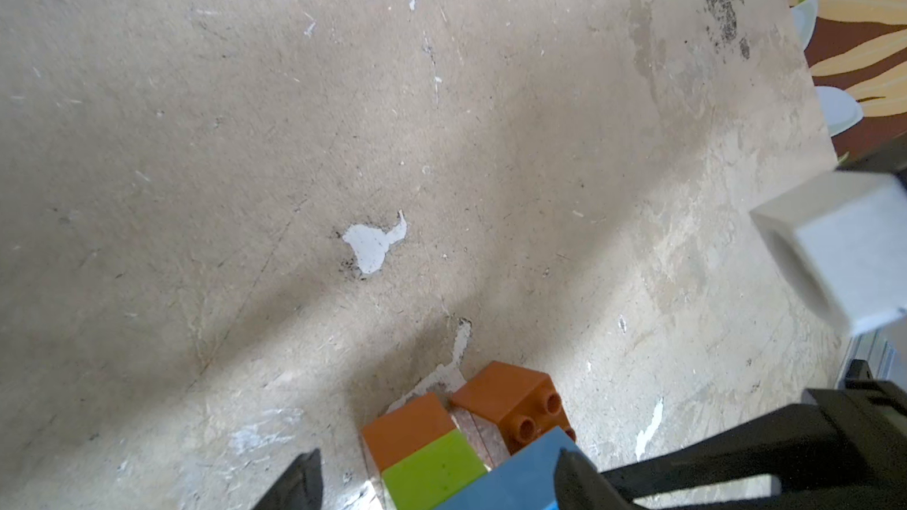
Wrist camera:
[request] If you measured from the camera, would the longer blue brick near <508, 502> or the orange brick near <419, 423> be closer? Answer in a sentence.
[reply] Comparing the longer blue brick near <508, 502> with the orange brick near <419, 423>, the nearer to the camera is the longer blue brick.
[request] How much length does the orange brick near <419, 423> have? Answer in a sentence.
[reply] Taking its longest dimension, the orange brick near <419, 423> measures about 1.2 inches.
